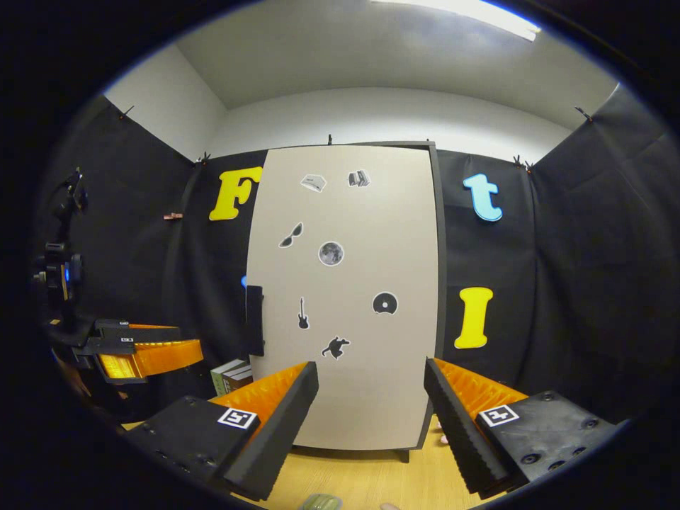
<question>How long would a straight line from the surface at (404, 340) to the black vertical handle at (253, 320) be? Give it in centimeters. Leave out the unit.</question>
<answer>28.1</answer>
<question>Can you tell me whether the surface at (230, 110) or the surface at (435, 183) is closer to the camera?</question>
<answer>surface at (435, 183)</answer>
<question>distance camera the surface at (404, 340)
Give it in centimeters. Leave out the unit.</question>
<answer>36.0</answer>
